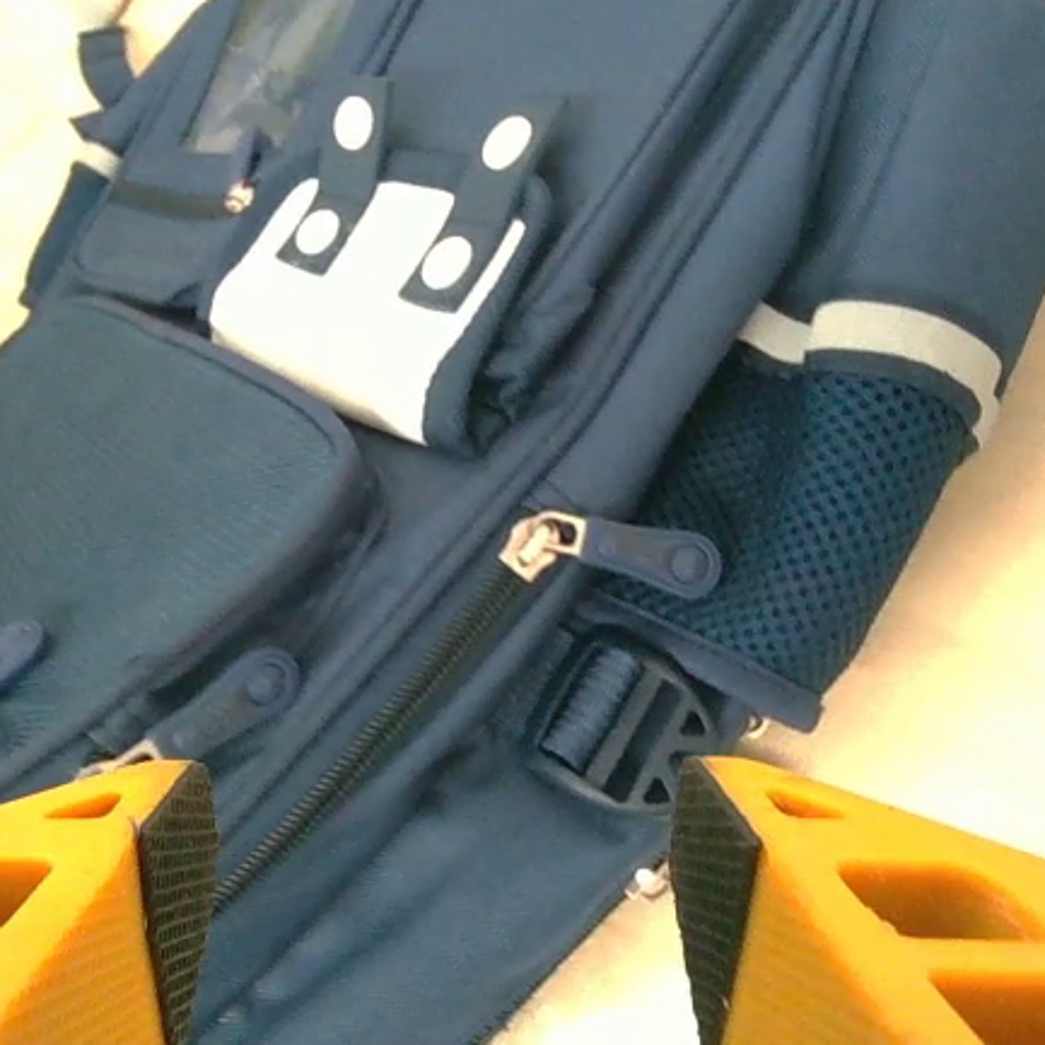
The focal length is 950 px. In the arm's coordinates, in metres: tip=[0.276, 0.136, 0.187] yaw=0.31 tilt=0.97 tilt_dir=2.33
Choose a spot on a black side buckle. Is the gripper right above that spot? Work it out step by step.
Black side buckle: pixel (626, 720)
Spot straight below the gripper: (830, 821)
Offset right in the image ≈ -0.021 m
Offset up in the image ≈ 0.018 m
Image right, in the arm's axes = (cos(yaw), sin(yaw)) = (cos(0.31), sin(0.31)) = (0.952, 0.305)
Image up, in the arm's axes = (-sin(yaw), cos(yaw)) = (-0.305, 0.952)
Move = offset right * image right + offset up * image up = -0.021 * (0.952, 0.305) + 0.018 * (-0.305, 0.952) = (-0.025, 0.011) m
Goal = tip + move = (0.276, 0.136) + (-0.025, 0.011) = (0.251, 0.147) m
Length of the move = sqrt((-0.025)^2 + 0.011^2) = 0.027 m
Lined up (within 0.02 m)? 0.027 >= 0.02, so no
